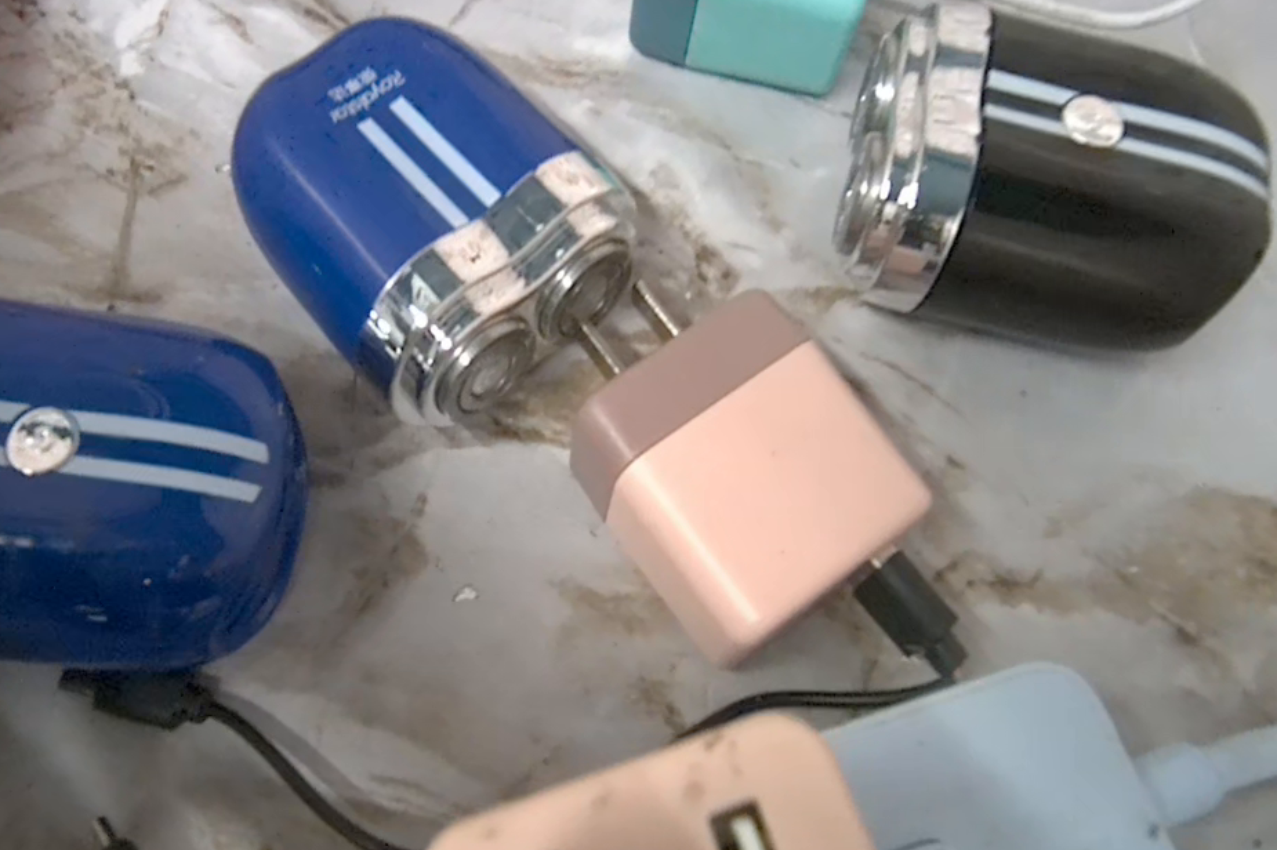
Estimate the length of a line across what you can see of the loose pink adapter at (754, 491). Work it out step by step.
True span ≈ 4.5 cm
Edge pixels: (649, 353), (831, 592)
Apparent span = √((831 − 649)² + (592 − 353)²) = 300 px
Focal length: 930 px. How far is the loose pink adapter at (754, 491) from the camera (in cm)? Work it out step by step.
Distance from the camera = focal length × true span / apparent span = 930 × 4.5 / 300 = 13.9 cm
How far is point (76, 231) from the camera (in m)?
0.19
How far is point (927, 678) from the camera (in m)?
0.16
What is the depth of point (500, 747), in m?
0.16
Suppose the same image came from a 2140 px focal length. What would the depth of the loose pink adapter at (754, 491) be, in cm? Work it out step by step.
Distance from the camera = focal length × true span / apparent span = 2140 × 4.5 / 300 = 32.1 cm
